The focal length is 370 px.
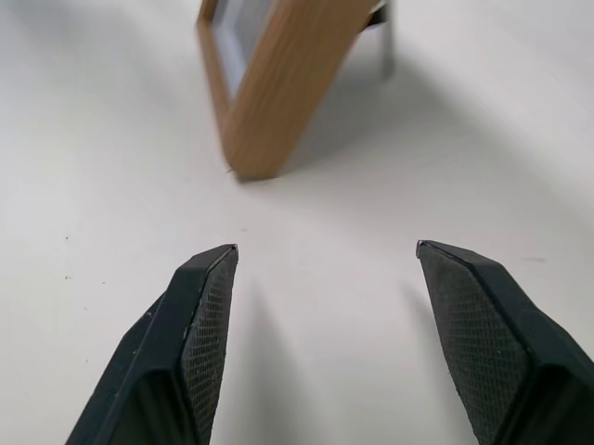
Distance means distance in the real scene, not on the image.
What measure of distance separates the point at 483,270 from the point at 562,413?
0.088 feet

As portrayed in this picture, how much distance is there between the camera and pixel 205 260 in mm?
82

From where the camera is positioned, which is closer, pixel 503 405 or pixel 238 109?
pixel 503 405

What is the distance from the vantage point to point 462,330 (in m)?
0.08

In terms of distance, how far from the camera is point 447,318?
0.278 feet

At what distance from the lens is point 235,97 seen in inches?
5.59

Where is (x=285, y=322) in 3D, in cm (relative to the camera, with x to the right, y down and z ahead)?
(-0.2, 3.0, 11.1)

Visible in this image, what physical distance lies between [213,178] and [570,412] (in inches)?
5.38

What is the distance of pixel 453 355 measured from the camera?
8.2 cm

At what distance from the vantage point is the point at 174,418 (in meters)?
0.06

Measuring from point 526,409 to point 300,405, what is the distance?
0.06 metres

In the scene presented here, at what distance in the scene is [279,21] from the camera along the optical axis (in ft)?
0.36

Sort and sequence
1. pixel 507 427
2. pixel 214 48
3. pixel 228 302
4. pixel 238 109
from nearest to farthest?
pixel 507 427 < pixel 228 302 < pixel 238 109 < pixel 214 48

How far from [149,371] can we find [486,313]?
6.0 cm

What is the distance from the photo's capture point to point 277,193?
0.15 metres

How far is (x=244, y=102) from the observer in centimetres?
12.9

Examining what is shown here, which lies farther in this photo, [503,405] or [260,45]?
[260,45]

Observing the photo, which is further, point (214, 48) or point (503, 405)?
point (214, 48)

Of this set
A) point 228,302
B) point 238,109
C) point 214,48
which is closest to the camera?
point 228,302

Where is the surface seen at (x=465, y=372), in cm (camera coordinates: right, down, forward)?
(3.6, 3.1, 7.6)

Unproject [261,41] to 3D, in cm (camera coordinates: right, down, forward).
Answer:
(-1.0, -5.9, 11.8)

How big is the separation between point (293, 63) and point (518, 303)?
0.308ft
